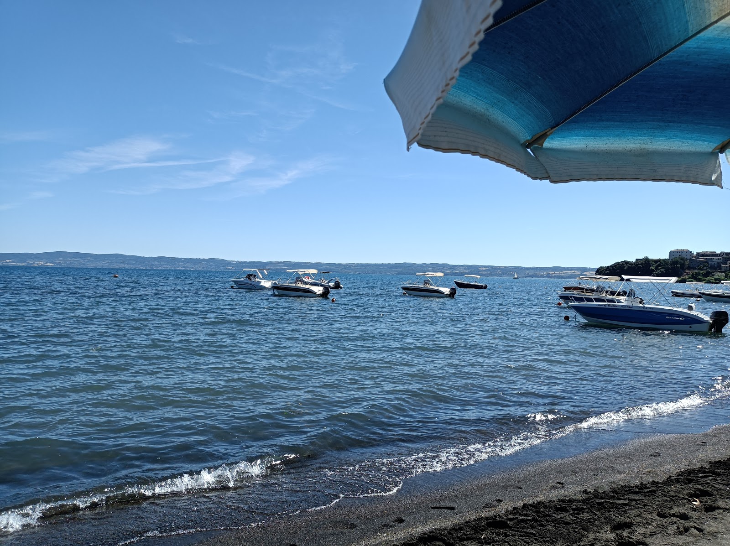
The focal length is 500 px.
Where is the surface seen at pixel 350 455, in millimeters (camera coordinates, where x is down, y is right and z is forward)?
(2802, -220, 7586)

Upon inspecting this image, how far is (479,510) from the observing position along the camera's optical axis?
213 inches

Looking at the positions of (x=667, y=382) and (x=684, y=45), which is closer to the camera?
(x=684, y=45)

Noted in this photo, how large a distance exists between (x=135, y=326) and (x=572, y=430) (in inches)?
786

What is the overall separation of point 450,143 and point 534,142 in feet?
3.30

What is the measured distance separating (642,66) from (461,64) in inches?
69.3

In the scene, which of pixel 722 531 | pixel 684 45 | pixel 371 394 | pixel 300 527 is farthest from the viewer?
pixel 371 394

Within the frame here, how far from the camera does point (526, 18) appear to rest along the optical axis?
7.06 feet

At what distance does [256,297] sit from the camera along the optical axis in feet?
158

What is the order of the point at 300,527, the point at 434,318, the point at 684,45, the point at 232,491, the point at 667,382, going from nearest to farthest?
the point at 684,45, the point at 300,527, the point at 232,491, the point at 667,382, the point at 434,318

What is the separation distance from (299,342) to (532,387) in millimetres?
9624

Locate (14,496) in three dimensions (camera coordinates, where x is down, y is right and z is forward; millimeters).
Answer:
(2782, -4366, 6176)

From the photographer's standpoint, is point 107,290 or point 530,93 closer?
point 530,93

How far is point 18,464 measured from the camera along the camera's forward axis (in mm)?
7148

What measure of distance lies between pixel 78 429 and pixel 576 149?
8962 millimetres

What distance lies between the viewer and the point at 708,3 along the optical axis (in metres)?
2.34

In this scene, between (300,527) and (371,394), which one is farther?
(371,394)

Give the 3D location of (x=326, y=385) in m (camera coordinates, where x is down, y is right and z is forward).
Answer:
(2.75, -0.93, 12.12)

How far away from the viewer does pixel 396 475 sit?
22.0ft

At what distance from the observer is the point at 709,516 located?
470cm

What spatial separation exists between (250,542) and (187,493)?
1630 mm

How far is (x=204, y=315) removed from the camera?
2878 cm

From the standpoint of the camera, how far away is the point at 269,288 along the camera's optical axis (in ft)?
185
